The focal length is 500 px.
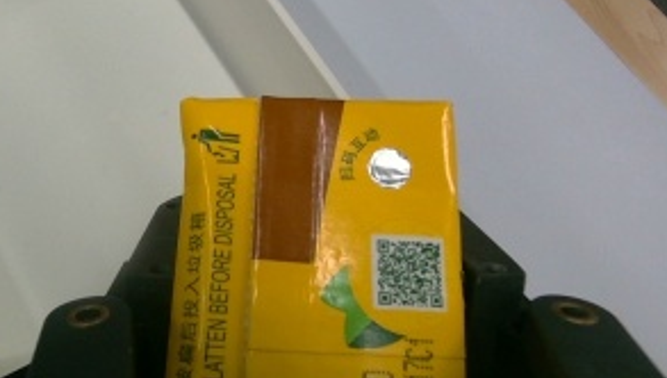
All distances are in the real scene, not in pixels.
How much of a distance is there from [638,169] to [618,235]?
1.79 inches

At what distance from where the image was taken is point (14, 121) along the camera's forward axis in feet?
0.929

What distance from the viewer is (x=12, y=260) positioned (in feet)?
0.846

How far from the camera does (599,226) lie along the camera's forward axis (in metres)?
0.308

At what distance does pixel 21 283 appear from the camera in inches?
10.01

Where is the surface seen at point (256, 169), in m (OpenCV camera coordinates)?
(-0.013, -0.003, 0.081)

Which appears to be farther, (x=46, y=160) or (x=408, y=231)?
(x=46, y=160)

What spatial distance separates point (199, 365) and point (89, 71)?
11.13 inches

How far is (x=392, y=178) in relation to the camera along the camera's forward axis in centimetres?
8.2

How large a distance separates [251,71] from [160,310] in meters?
0.249

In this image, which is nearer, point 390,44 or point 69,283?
point 69,283

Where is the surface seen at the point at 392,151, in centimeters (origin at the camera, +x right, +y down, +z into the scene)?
(0.9, -0.6, 8.4)

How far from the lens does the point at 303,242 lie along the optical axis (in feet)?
0.255

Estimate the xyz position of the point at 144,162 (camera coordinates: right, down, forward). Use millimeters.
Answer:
(-113, -16, 285)

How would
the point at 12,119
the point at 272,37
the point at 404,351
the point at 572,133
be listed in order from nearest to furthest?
the point at 404,351, the point at 272,37, the point at 12,119, the point at 572,133

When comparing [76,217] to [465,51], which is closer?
[76,217]

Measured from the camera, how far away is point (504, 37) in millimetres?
343

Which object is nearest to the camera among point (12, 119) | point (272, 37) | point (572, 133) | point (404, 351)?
point (404, 351)

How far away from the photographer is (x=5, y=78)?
0.954ft

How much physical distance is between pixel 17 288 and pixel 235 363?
0.798 ft

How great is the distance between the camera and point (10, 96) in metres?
0.287

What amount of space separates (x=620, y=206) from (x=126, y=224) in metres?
0.291

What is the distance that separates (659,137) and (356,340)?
1.073ft
